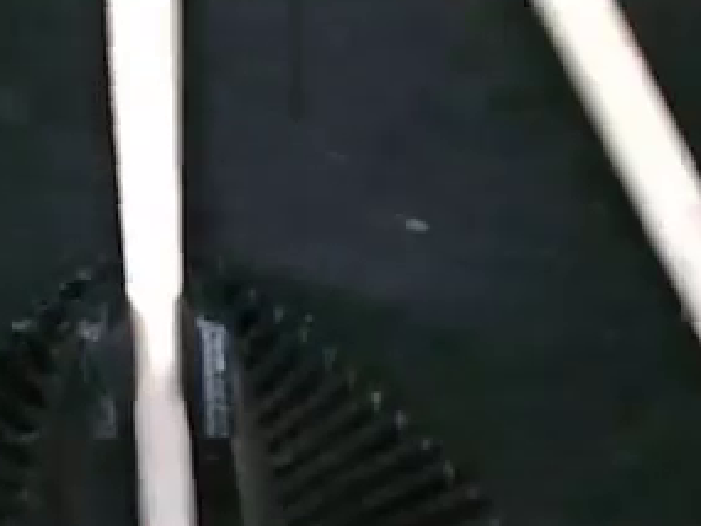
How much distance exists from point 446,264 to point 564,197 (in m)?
0.01

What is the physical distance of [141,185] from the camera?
0.362 ft

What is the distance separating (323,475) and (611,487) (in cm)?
5.0

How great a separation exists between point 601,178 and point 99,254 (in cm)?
5.1

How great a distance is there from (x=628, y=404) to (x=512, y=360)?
0.047ft

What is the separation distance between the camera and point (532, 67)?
106mm

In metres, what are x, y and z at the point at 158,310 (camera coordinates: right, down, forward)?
(-0.020, 0.005, 0.117)

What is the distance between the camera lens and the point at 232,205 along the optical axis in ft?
0.37

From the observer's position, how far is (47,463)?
0.324 ft

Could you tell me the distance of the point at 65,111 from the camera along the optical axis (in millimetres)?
106

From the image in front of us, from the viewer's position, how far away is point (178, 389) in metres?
0.12

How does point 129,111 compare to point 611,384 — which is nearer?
point 129,111

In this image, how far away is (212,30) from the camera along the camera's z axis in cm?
10.2

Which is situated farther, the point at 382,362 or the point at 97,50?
the point at 382,362

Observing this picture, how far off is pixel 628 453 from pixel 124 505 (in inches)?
2.30

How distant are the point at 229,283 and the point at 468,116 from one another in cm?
3.0

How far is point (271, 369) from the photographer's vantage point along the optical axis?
0.362 feet

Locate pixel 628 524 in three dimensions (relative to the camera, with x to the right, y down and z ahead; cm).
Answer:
(3.2, 3.1, 14.1)

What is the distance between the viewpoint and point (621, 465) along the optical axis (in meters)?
0.14

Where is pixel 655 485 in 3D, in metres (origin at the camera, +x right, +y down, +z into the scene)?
(0.035, 0.025, 0.137)
